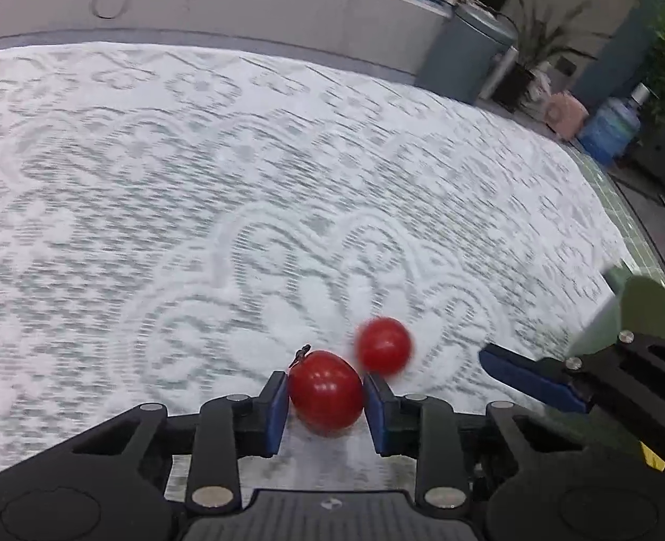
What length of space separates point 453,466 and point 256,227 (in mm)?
183

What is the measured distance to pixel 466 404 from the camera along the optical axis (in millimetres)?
205

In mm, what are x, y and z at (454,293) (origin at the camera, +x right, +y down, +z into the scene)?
(80, 15, 251)

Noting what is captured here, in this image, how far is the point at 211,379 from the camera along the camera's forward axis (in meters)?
0.167

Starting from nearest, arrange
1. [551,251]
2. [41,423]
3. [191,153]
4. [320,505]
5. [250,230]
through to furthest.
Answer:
1. [320,505]
2. [41,423]
3. [250,230]
4. [191,153]
5. [551,251]

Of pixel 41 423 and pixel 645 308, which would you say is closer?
pixel 41 423

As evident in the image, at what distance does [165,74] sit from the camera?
11.24 inches

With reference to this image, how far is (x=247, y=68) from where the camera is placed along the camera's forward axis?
12.83 inches

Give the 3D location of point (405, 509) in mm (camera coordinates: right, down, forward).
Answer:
(12, 38, 55)

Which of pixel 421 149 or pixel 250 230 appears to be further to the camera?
pixel 421 149

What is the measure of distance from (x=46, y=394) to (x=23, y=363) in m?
0.020

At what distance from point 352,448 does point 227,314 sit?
88 mm

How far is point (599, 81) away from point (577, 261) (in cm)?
231.4

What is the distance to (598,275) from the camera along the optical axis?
344mm

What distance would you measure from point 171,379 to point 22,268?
0.335ft

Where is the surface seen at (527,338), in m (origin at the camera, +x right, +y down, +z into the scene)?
(0.137, 0.047, 0.252)

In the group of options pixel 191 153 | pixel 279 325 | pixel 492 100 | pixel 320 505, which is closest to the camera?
pixel 320 505

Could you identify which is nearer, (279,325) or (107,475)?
(107,475)

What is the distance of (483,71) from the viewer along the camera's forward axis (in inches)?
48.34

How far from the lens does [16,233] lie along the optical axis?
0.166 meters

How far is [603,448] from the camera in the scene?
0.060 metres

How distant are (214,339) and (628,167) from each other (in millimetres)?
2968

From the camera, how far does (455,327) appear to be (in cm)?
23.5
